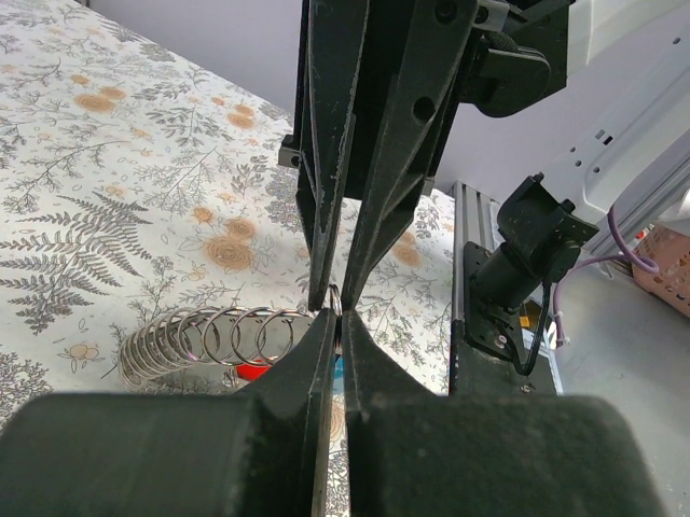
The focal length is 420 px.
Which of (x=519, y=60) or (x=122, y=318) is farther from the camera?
(x=122, y=318)

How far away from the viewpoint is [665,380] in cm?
55.3

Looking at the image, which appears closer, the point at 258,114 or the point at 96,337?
the point at 96,337

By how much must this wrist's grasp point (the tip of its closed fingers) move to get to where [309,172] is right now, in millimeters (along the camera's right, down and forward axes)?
(-13, -59, 39)

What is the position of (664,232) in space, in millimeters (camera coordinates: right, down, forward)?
(549, -55, 717)

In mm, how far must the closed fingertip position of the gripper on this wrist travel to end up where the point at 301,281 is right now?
256

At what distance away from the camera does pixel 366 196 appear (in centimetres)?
15.0

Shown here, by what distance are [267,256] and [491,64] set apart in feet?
0.846

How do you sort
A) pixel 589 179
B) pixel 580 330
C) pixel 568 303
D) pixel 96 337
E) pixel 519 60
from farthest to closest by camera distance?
1. pixel 568 303
2. pixel 580 330
3. pixel 589 179
4. pixel 96 337
5. pixel 519 60

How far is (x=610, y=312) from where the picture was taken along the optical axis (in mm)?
634

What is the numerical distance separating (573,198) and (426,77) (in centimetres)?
31.3

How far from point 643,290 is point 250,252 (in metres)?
0.731

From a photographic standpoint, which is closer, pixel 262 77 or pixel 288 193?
pixel 288 193

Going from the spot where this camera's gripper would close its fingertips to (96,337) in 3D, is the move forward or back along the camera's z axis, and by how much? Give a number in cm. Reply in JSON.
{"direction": "forward", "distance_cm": 12.9}

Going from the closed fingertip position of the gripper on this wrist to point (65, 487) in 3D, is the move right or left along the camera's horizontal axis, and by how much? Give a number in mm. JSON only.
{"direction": "left", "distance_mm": 17}

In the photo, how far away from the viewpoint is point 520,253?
0.444 metres

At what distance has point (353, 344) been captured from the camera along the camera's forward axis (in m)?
0.107

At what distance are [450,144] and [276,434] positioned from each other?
0.753 m

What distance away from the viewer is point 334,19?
0.141 metres

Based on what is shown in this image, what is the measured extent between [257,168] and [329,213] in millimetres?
395

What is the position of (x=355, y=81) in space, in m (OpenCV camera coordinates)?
(0.003, -0.065, 0.147)

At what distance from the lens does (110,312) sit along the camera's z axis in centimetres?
29.6

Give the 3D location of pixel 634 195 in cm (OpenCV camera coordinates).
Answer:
(47.2, -11.3, 68.2)

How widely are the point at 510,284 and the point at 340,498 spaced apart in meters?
0.304

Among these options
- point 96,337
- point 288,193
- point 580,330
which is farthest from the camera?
point 580,330

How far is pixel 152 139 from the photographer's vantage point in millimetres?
473

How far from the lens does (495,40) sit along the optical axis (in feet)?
0.754
